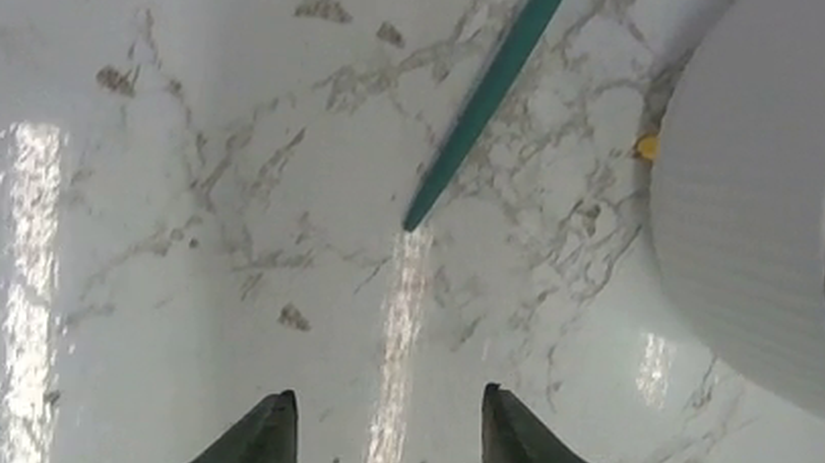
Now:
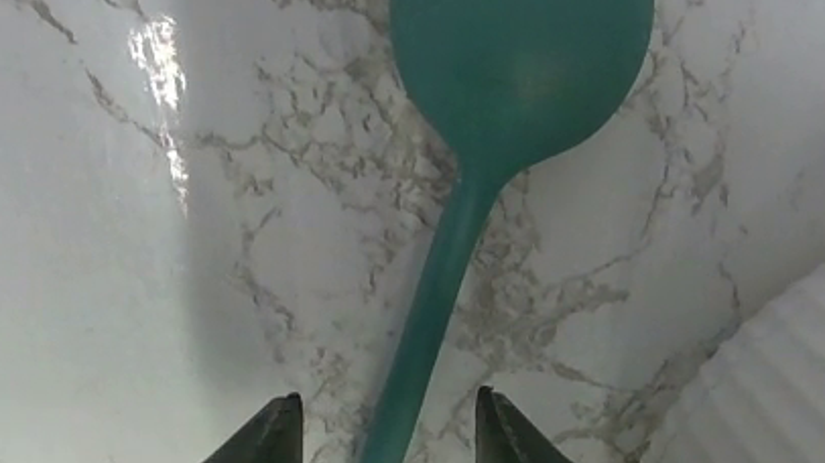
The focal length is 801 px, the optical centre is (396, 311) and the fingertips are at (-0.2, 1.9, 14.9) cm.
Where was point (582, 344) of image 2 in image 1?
[648, 14]
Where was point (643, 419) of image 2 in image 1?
[667, 88]
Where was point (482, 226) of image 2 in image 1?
out of view
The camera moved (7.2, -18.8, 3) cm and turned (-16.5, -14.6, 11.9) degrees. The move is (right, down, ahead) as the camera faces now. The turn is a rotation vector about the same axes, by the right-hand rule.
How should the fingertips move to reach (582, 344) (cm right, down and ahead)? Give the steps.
Same point in image 1: (648, 14)
Lens distortion: small
Without the rotation = (648, 14) rotated by (16.5, 14.6, -11.9) degrees = (854, -445)
Disparity in y = -445 − 344 = -789 px
Pixels from centre = -445 − 311 = -756 px
Depth = (focal length × move down − pixels from centre × move ahead) / disparity = (801 × (-18.8) − (-756) × 3) / (-789) = (-15058.8 − (-2268)) / (-789) = -12790.8 / (-789) = 16.2 cm
Right of the camera = (x − centre x) × depth / focal length = (582 − 396) × 16.2 / 801 = 3.8 cm
Down from the camera = (y − centre y) × depth / focal length = (344 − 311) × 16.2 / 801 = 0.7 cm
From the fingertips = (right, down, depth) − fingertips = (3.8, 0.7, 16.2) − (-0.2, 1.9, 14.9) = (4.0, -1.2, 1.3) cm
Between the fingers? no
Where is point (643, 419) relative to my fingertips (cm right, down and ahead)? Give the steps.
Same point in image 1: (667, 88)
Lens distortion: small
Without the rotation = (667, 88) rotated by (16.5, 14.6, -11.9) degrees = (891, -342)
Disparity in y = -342 − 419 = -761 px
Pixels from centre = -342 − 311 = -653 px
Depth = (focal length × move down − pixels from centre × move ahead) / disparity = (801 × (-18.8) − (-653) × 3) / (-761) = (-15058.8 − (-1959)) / (-761) = -13099.8 / (-761) = 17.2 cm
Right of the camera = (x − centre x) × depth / focal length = (643 − 396) × 17.2 / 801 = 5.3 cm
Down from the camera = (y − centre y) × depth / focal length = (419 − 311) × 17.2 / 801 = 2.3 cm
From the fingertips = (right, down, depth) − fingertips = (5.3, 2.3, 17.2) − (-0.2, 1.9, 14.9) = (5.5, 0.4, 2.3) cm
Between the fingers? no
